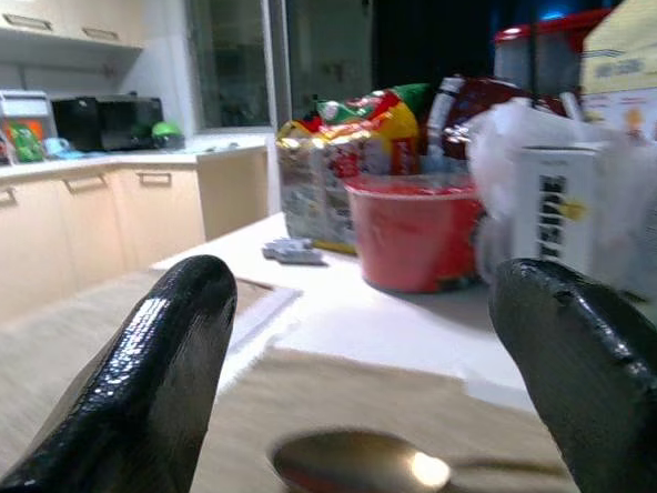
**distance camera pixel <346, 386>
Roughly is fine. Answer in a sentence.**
The distance between the lens and pixel <346, 386> is 24 centimeters.

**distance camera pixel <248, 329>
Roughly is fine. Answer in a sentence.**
The distance between the lens and pixel <248, 329> is 31 centimeters.

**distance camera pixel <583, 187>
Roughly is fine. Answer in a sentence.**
The distance between the lens and pixel <583, 187> is 26 centimeters.

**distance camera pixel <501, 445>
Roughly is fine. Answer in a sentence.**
The distance between the lens and pixel <501, 445> is 19 centimeters.

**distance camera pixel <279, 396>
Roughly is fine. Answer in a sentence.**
The distance between the lens and pixel <279, 396> is 24 centimeters.

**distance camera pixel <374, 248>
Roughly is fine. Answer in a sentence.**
The distance between the lens and pixel <374, 248> is 37 centimeters.

